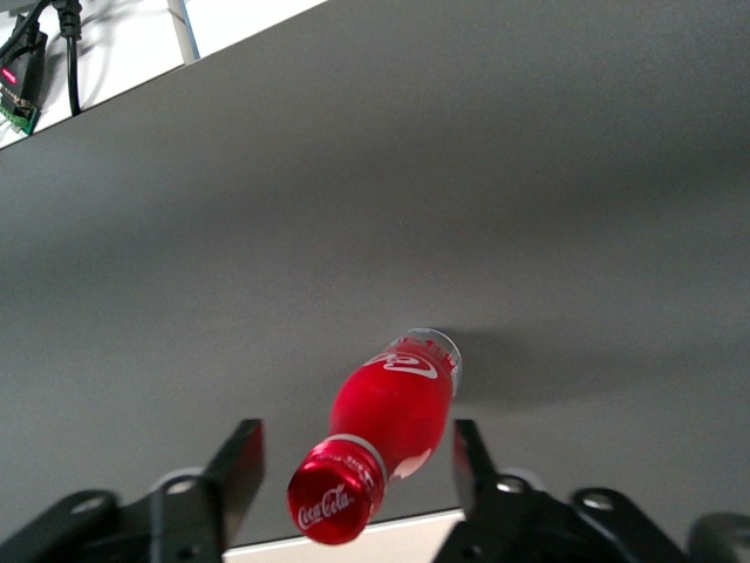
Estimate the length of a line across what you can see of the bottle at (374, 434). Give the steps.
Physical size ≈ 4.0 cm
Edges: (331, 412), (424, 461)
Apparent size = sqrt((424 - 331)^2 + (461 - 412)^2) = 105 px
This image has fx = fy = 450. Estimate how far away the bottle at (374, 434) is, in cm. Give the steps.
Distance from the camera = focal length * physical size / apparent size = 450 * 4.0 / 105 = 17.1 cm
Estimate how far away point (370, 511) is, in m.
0.13
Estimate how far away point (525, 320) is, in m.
0.29
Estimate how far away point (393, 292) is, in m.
0.31
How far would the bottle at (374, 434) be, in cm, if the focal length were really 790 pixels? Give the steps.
Distance from the camera = focal length * physical size / apparent size = 790 * 4.0 / 105 = 30.1 cm
